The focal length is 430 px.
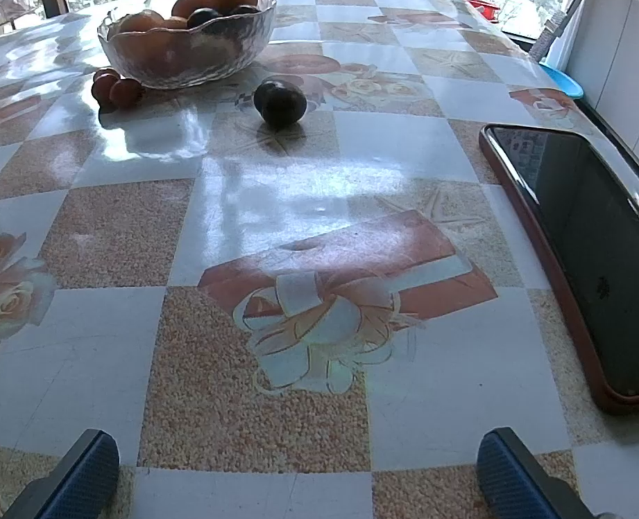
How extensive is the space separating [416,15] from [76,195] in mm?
375

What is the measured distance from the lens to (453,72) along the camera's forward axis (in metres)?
0.29

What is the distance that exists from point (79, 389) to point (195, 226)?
0.08 m

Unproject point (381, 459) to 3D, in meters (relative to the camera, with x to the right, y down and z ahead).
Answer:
(0.018, 0.054, 0.108)

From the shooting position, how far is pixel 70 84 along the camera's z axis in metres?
0.28

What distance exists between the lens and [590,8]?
1.27m

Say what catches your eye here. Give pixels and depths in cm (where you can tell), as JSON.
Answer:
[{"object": "glass bowl", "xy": [182, 73]}, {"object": "red case", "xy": [602, 257], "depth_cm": 15.0}, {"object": "dark plum", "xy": [281, 101], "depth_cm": 20.5}]

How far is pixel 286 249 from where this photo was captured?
159 millimetres

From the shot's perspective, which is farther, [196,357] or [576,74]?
[576,74]

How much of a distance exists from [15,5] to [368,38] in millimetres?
1608

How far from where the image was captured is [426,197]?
0.18 meters

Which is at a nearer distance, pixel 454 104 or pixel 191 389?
pixel 191 389

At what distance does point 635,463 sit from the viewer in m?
0.10

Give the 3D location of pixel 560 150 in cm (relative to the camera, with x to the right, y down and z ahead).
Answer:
(13.1, -6.3, 20.2)

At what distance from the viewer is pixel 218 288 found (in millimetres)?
145

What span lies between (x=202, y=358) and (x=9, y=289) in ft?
0.31

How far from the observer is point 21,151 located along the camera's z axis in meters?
0.21

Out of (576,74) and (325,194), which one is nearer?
(325,194)
